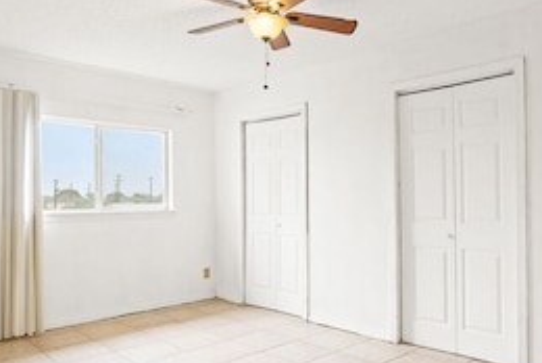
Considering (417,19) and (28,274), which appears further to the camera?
(28,274)

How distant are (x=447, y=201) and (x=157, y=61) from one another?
9.71 ft

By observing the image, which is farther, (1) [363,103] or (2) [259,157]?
(2) [259,157]

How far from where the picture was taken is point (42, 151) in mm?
4729

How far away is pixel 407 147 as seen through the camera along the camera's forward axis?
13.5ft

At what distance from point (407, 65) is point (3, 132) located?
3624 millimetres

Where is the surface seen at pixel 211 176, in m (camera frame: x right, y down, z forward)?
(-0.73, -0.06, 6.07)

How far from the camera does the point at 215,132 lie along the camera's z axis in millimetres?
6063

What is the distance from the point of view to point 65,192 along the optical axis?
4956 millimetres

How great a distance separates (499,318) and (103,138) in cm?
417

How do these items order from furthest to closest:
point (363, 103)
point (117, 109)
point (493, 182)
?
point (117, 109) > point (363, 103) > point (493, 182)

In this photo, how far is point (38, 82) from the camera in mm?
4668

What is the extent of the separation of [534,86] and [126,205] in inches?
163

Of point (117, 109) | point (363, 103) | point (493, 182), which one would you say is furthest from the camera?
point (117, 109)

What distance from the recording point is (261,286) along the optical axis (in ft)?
18.1

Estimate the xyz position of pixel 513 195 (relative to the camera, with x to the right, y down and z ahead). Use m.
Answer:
(1.77, 0.10, 3.44)

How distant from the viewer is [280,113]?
5.21 meters

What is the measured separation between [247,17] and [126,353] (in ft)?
9.23

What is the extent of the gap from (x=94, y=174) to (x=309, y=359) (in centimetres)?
299

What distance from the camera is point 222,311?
5.31m

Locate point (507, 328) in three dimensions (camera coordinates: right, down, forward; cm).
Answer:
(175, 109, 348)

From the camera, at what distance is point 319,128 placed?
4.74m

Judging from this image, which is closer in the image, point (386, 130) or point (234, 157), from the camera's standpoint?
point (386, 130)
